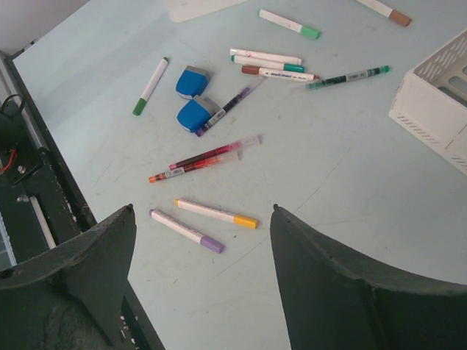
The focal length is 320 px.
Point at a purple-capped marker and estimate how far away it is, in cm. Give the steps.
Pixel: (208, 242)
Edges: (149, 211), (222, 249)
Size in pixels = sqrt((222 - 149)^2 + (249 - 211)^2) = 82 px
Physical size ≈ 12.0 cm
Depth = focal length * physical size / size in pixels = 320 * 12.0 / 82 = 46.8 cm
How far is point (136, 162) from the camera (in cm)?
51.9
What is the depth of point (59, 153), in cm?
58.0
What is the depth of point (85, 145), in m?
0.56
